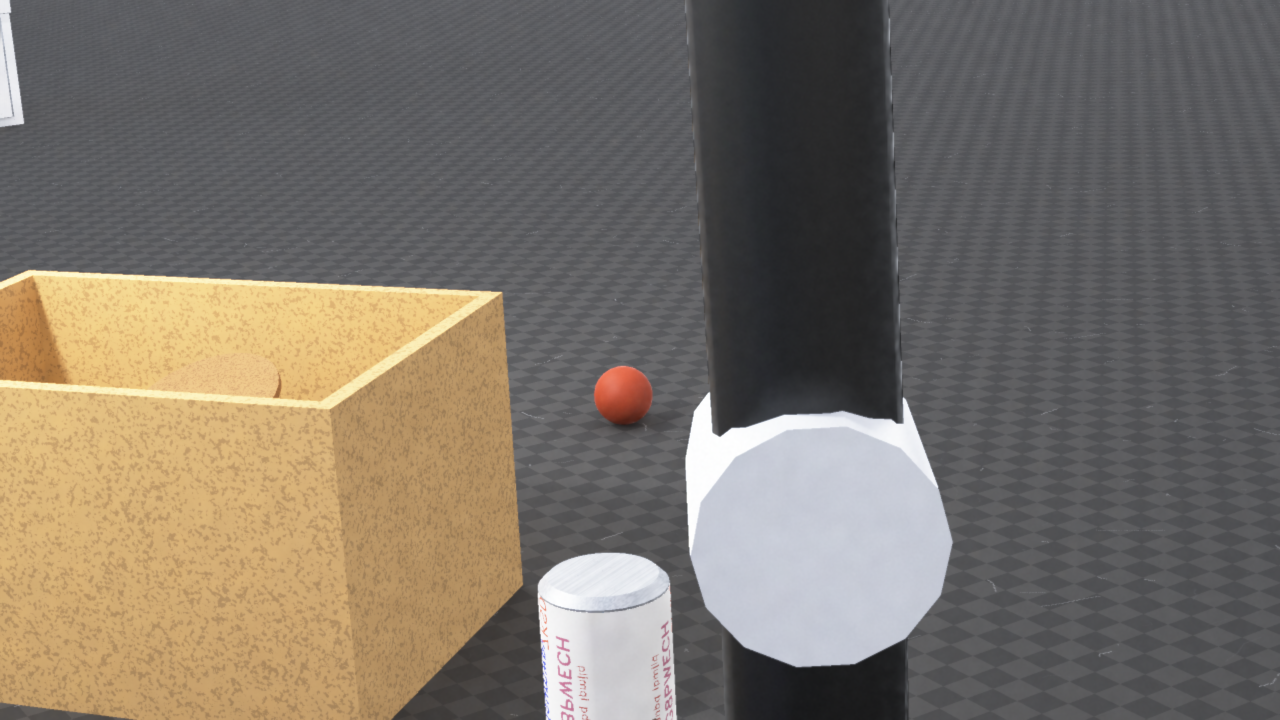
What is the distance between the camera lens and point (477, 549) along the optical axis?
1119 mm

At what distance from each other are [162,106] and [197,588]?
186.2 cm

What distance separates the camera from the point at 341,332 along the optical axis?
1162 mm

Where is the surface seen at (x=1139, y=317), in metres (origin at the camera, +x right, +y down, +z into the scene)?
(0.384, -0.033, 1.623)

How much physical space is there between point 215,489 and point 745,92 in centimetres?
41.8

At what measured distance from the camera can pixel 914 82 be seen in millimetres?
2663

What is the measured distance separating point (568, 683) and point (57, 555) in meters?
0.322

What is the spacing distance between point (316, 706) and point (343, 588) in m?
0.066

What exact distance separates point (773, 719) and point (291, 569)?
327 mm

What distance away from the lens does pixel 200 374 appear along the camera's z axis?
3.733ft

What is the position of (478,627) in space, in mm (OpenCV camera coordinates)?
(-86, 143, 1126)

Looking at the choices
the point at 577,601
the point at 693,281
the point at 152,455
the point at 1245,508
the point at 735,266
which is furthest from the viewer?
the point at 693,281

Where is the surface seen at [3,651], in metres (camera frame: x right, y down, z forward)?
(-0.320, 0.146, 1.059)

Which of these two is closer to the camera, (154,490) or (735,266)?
(735,266)

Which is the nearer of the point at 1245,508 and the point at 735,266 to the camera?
the point at 735,266

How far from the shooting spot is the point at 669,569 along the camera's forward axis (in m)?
1.193

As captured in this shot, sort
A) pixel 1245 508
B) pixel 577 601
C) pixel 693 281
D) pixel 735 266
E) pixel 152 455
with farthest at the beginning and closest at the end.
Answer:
1. pixel 693 281
2. pixel 1245 508
3. pixel 152 455
4. pixel 577 601
5. pixel 735 266

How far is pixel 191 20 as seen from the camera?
3586 mm

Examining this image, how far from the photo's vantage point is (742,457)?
687mm

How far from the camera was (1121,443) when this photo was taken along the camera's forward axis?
1355mm

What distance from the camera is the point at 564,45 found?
3106mm

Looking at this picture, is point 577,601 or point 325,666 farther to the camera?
point 325,666

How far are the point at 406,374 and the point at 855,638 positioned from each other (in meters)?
0.380
